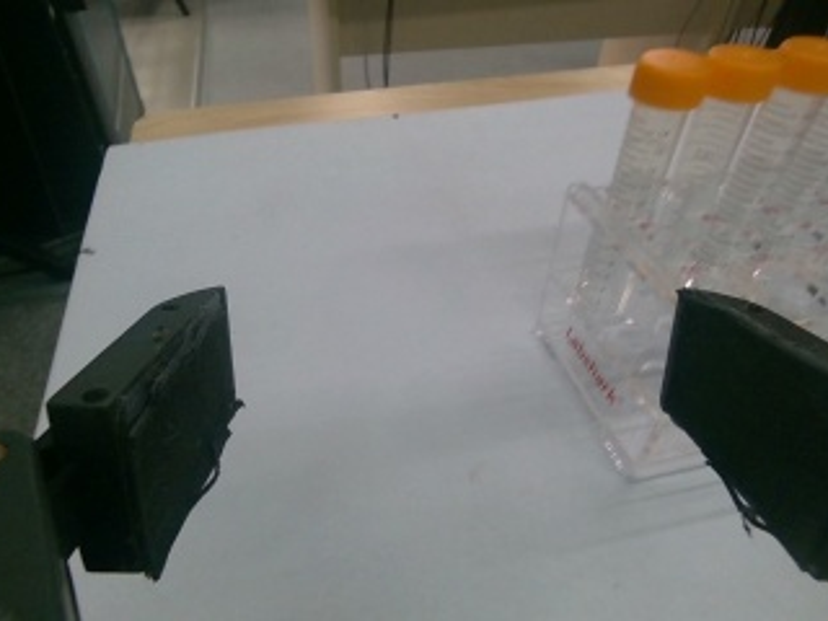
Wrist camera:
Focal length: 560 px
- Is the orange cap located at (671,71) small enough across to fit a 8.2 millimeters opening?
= No.
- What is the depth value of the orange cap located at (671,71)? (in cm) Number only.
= 15.8
